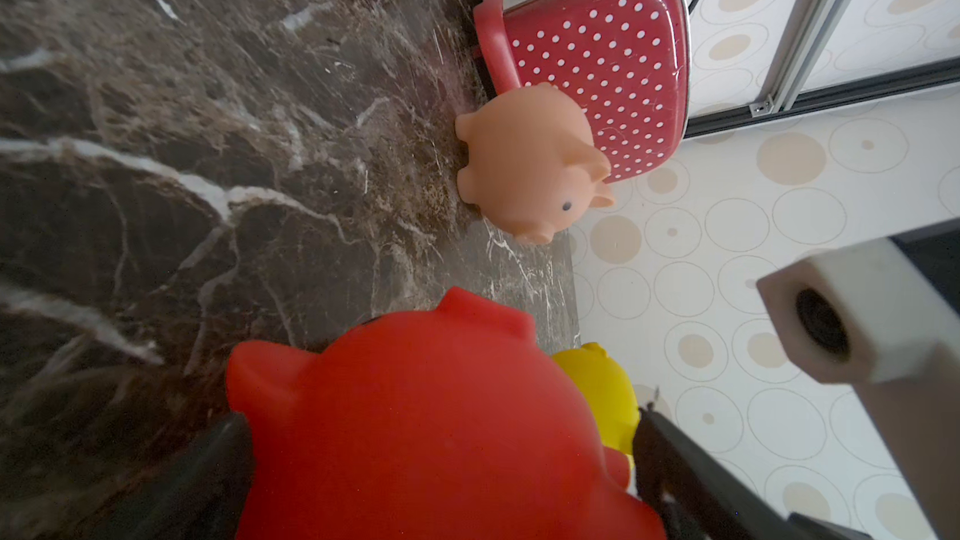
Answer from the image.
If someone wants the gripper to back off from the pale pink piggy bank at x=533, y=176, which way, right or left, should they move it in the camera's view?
left
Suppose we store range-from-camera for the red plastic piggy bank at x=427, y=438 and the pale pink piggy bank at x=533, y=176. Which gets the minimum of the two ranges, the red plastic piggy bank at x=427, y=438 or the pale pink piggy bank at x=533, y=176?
the red plastic piggy bank
